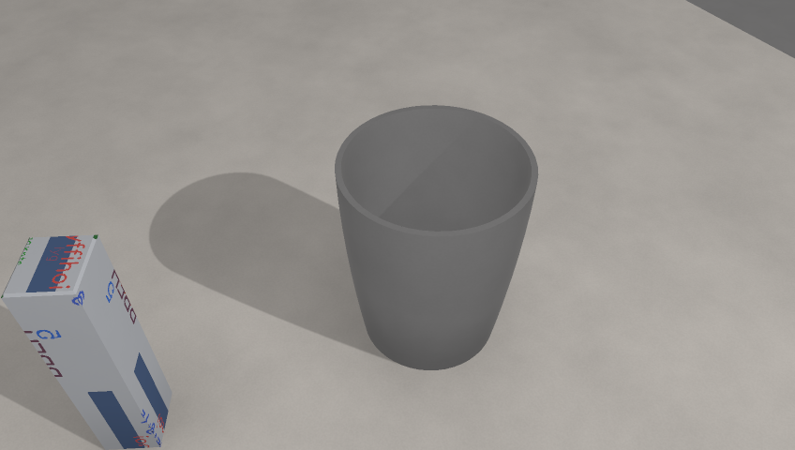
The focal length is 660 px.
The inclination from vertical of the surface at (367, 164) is 2 degrees.
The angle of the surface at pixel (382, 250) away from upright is 2 degrees.
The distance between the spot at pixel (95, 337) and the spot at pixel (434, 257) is 0.11 m.
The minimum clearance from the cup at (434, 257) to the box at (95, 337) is 0.08 m.
